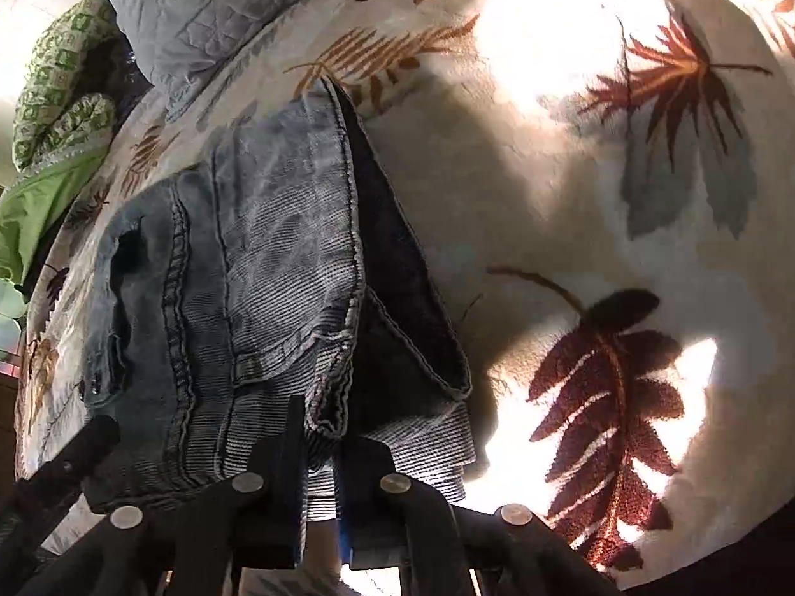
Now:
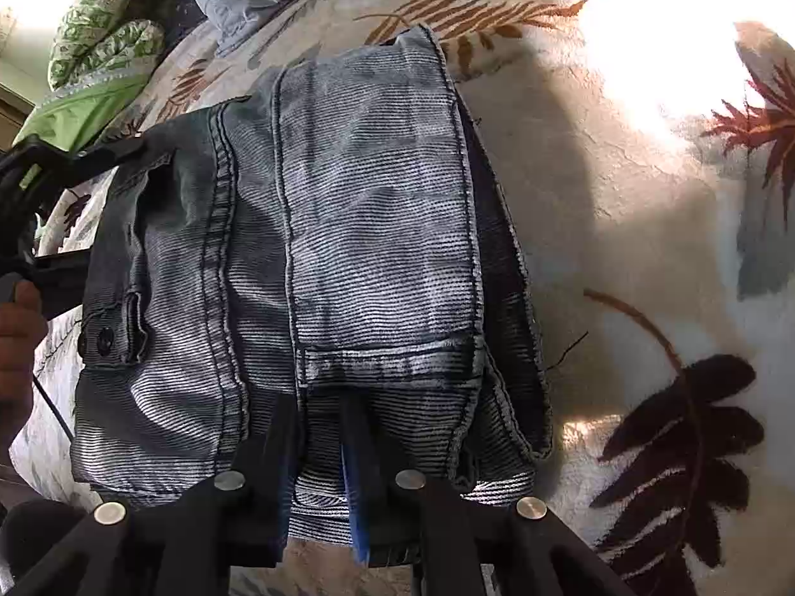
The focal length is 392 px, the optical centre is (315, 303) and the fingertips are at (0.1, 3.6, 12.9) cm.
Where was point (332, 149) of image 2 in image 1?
[252, 194]
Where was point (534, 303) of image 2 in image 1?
[437, 282]
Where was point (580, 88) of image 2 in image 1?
[473, 100]
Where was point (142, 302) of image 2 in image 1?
[121, 342]
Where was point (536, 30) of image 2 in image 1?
[432, 56]
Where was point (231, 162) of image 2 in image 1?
[184, 220]
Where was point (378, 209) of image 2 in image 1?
[287, 233]
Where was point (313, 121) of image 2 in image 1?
[238, 175]
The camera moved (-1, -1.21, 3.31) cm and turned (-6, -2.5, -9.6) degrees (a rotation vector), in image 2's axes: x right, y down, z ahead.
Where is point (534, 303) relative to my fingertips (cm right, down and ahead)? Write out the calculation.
Same point in image 1: (437, 282)
Lens distortion: too large to triangulate
Depth by eye ≈ 11.2 cm
Right of the camera ≈ 7.0 cm
Down from the camera ≈ 0.0 cm
From the fingertips = (right, down, depth) - fingertips = (7.0, 0.0, 11.2) - (0.1, 3.6, 12.9) = (6.9, -3.6, -1.7) cm
Between the fingers? no
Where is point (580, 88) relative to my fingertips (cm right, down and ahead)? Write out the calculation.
Same point in image 1: (473, 100)
Lens distortion: too large to triangulate
Depth by eye ≈ 12.2 cm
Right of the camera ≈ 11.5 cm
Down from the camera ≈ -9.4 cm
From the fingertips = (right, down, depth) - fingertips = (11.5, -9.4, 12.2) - (0.1, 3.6, 12.9) = (11.4, -13.0, -0.7) cm
Between the fingers? no
